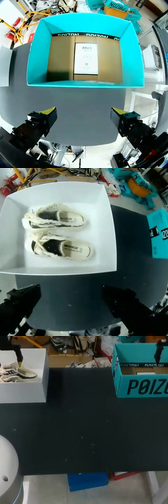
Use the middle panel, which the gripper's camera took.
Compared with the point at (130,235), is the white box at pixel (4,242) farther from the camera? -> no
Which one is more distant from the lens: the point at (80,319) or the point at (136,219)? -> the point at (136,219)
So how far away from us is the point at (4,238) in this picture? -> 204 mm
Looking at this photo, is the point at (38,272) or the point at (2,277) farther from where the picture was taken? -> the point at (2,277)
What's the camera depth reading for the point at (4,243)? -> 209 mm
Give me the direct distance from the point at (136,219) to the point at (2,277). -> 1274 mm
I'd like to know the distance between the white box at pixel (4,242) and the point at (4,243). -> 7 mm
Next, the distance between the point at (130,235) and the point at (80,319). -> 502 mm
